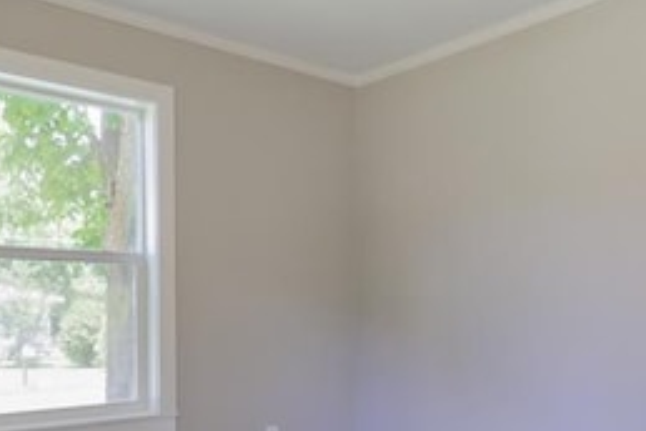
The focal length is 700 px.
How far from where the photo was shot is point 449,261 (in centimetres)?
364

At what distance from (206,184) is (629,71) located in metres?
2.03

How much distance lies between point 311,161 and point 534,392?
1.81 metres

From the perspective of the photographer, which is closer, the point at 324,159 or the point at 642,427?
the point at 642,427

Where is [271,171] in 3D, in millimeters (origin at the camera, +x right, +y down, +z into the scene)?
(-280, -212, 3932)

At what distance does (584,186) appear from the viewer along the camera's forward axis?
307 cm

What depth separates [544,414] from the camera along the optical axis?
10.1 ft

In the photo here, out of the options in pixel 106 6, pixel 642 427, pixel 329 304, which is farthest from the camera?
pixel 329 304

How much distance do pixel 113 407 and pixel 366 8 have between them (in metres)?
2.22

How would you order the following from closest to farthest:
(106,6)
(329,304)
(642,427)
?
(642,427) → (106,6) → (329,304)

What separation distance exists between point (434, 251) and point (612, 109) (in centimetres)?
114

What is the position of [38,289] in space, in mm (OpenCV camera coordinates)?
(-1276, 349, 3127)

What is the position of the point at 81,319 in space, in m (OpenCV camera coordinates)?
(-1.14, 0.51, 3.25)

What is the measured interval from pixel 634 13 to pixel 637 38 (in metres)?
0.10

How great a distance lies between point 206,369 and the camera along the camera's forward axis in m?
3.53

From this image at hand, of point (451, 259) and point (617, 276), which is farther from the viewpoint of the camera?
point (451, 259)

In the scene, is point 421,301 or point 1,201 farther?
point 421,301

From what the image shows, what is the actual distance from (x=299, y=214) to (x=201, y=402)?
1.20 metres

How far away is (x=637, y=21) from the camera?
9.73ft

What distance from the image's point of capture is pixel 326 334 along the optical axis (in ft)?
13.2

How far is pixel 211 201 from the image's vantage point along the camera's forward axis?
12.1 ft

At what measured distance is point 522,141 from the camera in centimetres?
336

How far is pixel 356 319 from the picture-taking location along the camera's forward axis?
4156 mm
